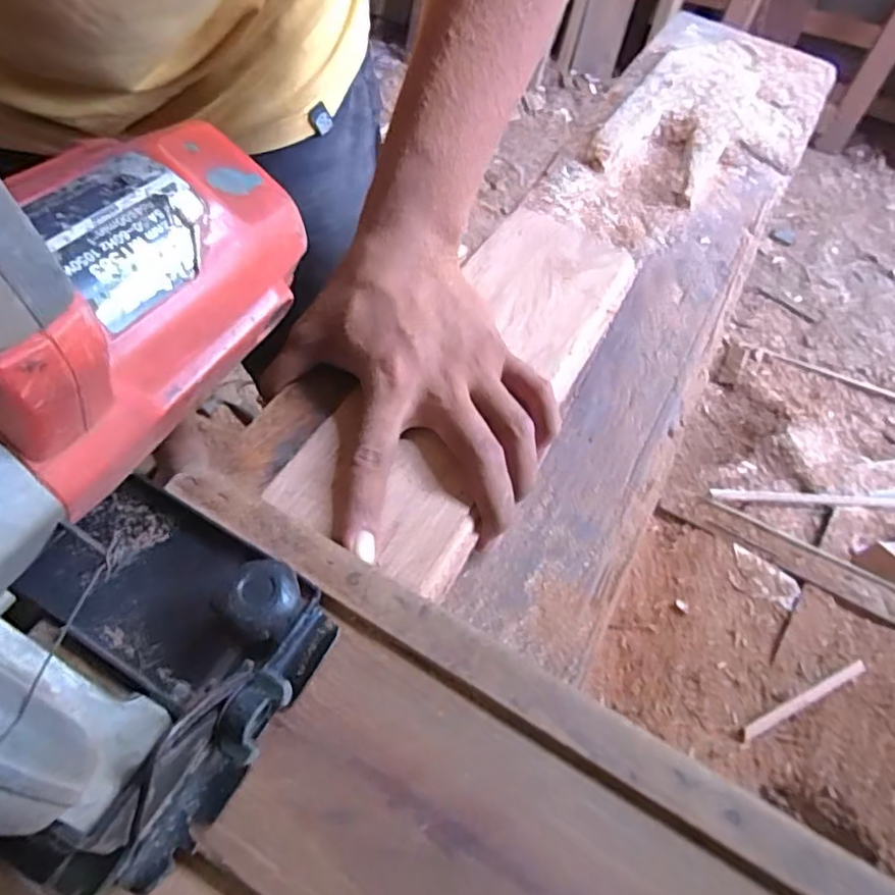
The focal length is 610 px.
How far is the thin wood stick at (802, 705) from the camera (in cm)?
71.1
